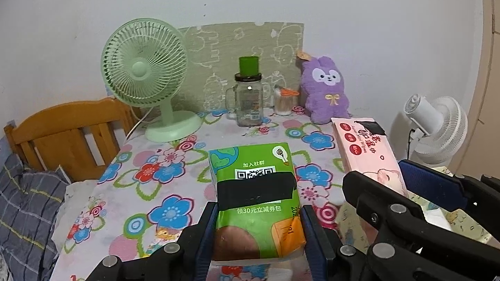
The width across the green tissue pack works out to 4 cm.
A string stretched from the green tissue pack seen at column 258, row 205 to the flowered table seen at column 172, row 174 would measure 35 cm.
The green tissue pack has a depth from the camera of 11 cm.
The distance from the camera to the flowered table is 41 cm.
